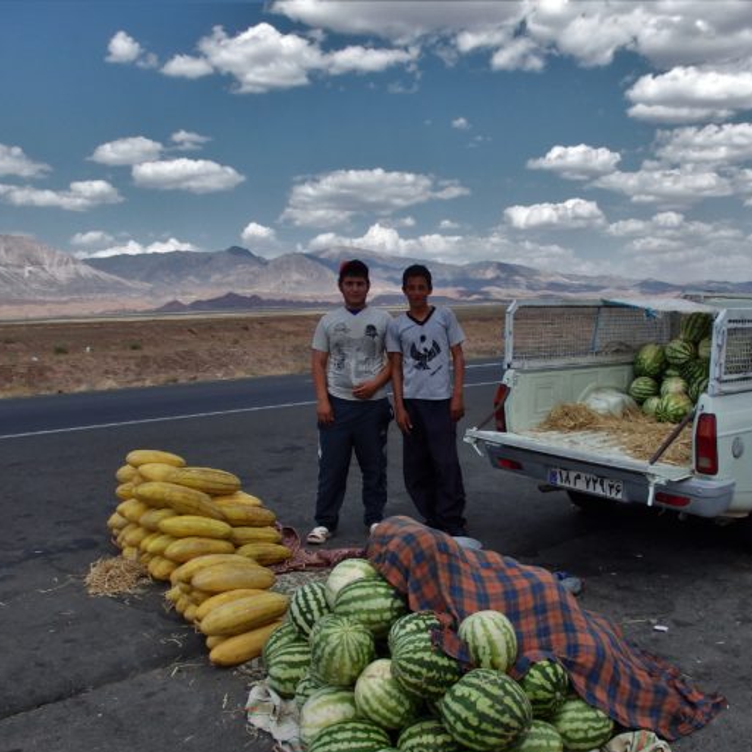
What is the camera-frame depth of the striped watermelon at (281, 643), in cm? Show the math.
Edges: (260, 664), (306, 637)
Physical span across the view ≈ 28.0 cm
Span in pixels = sqrt((306 - 260)^2 + (664 - 637)^2) = 53 px
Focal length ≈ 860 px
Distance from the camera = focal length * physical span / span in pixels = 860 * 28.0 / 53 = 454.3 cm
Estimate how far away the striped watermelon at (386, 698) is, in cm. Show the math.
Edges: (365, 667), (404, 728)
Physical span across the view ≈ 32.2 cm
Span in pixels = sqrt((404 - 365)^2 + (728 - 667)^2) = 72 px
Distance from the camera = focal length * physical span / span in pixels = 860 * 32.2 / 72 = 384.6 cm
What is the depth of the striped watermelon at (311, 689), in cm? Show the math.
Edges: (297, 706), (326, 685)
Physical span across the view ≈ 17.6 cm
Span in pixels = sqrt((326 - 297)^2 + (706 - 685)^2) = 36 px
Distance from the camera = focal length * physical span / span in pixels = 860 * 17.6 / 36 = 420.4 cm
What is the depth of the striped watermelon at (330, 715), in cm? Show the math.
Edges: (298, 726), (353, 694)
Physical span across the view ≈ 28.6 cm
Span in pixels = sqrt((353 - 298)^2 + (726 - 694)^2) = 64 px
Distance from the camera = focal length * physical span / span in pixels = 860 * 28.6 / 64 = 384.3 cm
